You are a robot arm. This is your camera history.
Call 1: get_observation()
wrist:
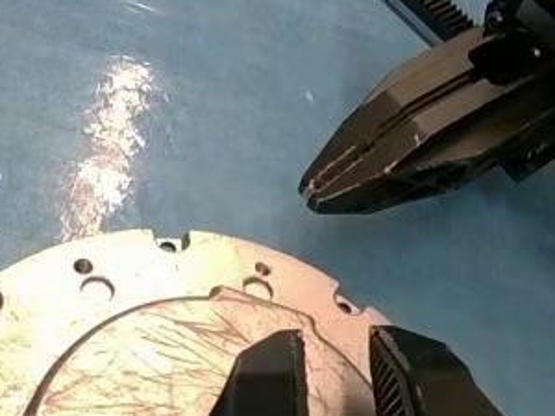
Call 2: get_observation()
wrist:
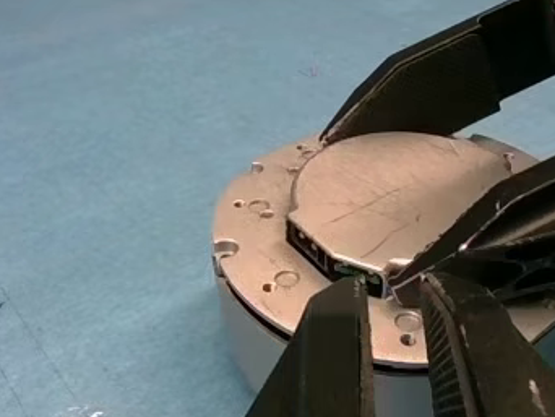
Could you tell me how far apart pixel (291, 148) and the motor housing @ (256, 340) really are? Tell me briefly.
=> From pixel (291, 148) to the motor housing @ (256, 340) it is 6.0 cm.
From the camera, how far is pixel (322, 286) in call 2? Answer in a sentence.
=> In camera coordinates, pixel (322, 286) in call 2 has a depth of 13.7 cm.
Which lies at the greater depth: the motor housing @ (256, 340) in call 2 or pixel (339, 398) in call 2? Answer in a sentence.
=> Seen from the camera, of the motor housing @ (256, 340) in call 2 and pixel (339, 398) in call 2 the further one is the motor housing @ (256, 340) in call 2.
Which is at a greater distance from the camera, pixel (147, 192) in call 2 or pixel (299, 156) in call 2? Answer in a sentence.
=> Of pixel (147, 192) in call 2 and pixel (299, 156) in call 2, the one with the larger depth is pixel (147, 192) in call 2.
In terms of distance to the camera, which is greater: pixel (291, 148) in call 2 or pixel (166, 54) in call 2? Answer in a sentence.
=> Out of pixel (291, 148) in call 2 and pixel (166, 54) in call 2, the one further from the camera is pixel (166, 54) in call 2.
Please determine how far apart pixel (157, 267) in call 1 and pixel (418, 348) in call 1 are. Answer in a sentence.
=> The straight-line distance between pixel (157, 267) in call 1 and pixel (418, 348) in call 1 is 4.7 cm.
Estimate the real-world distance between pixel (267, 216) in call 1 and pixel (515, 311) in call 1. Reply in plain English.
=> Straight-line distance, pixel (267, 216) in call 1 to pixel (515, 311) in call 1: 7.7 cm.
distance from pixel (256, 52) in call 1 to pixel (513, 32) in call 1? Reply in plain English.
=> Straight-line distance, pixel (256, 52) in call 1 to pixel (513, 32) in call 1: 8.2 cm.
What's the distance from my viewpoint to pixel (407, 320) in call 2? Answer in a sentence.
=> Pixel (407, 320) in call 2 has a depth from the camera of 12.3 cm.
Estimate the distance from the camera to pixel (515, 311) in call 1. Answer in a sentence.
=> Pixel (515, 311) in call 1 has a depth from the camera of 20.9 cm.
